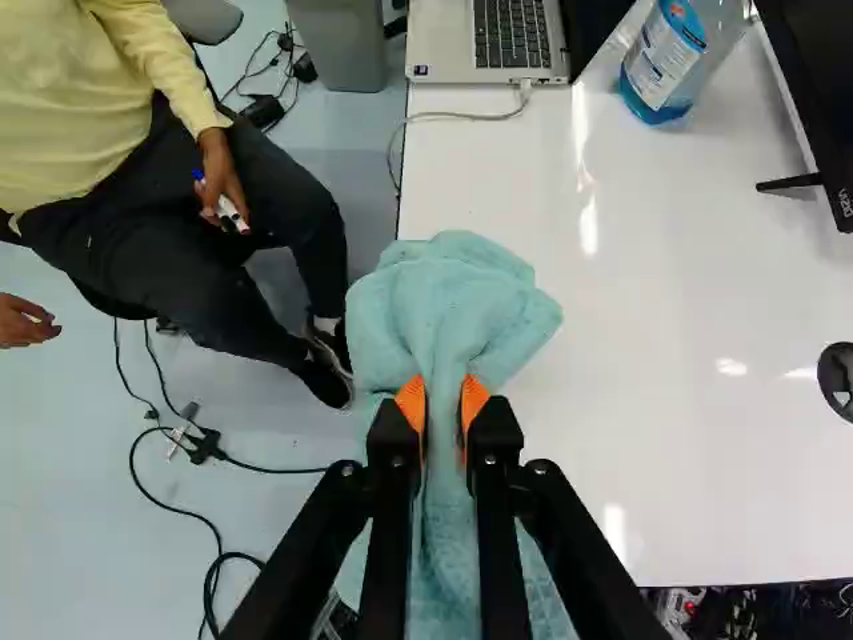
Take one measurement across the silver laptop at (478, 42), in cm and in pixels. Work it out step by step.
Actual size ≈ 22.1 cm
Opposite edges: (407, 42), (565, 42)
Apparent size = 565 − 407 = 158 px
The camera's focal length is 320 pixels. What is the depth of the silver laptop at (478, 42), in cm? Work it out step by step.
Distance from the camera = focal length × actual size / apparent size = 320 × 22.1 / 158 = 44.8 cm
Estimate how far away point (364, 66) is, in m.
1.30
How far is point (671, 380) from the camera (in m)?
0.33
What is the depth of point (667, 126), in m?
0.41
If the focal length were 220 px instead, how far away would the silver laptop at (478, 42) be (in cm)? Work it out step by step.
Distance from the camera = focal length × actual size / apparent size = 220 × 22.1 / 158 = 30.8 cm
